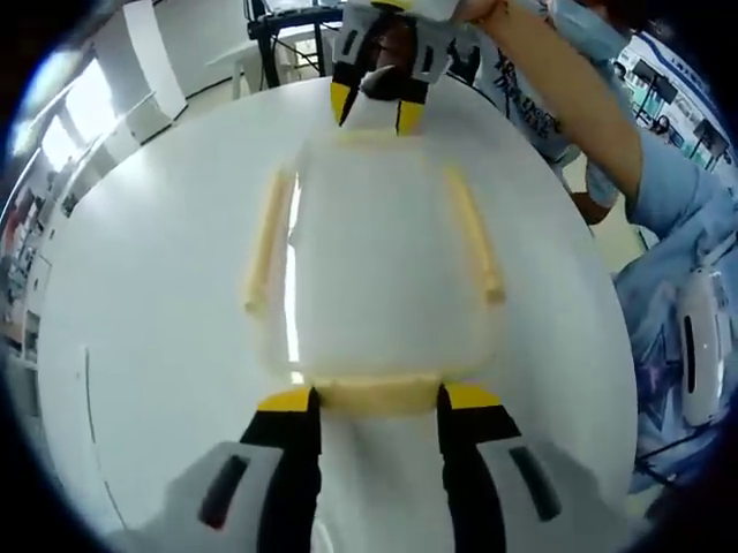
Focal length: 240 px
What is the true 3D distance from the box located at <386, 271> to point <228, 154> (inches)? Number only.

9.1

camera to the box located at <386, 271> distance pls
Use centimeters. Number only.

14.9

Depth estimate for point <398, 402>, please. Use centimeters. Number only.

10.9

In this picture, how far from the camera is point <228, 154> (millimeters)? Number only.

218

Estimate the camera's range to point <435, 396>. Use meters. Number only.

0.109

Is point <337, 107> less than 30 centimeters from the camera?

yes

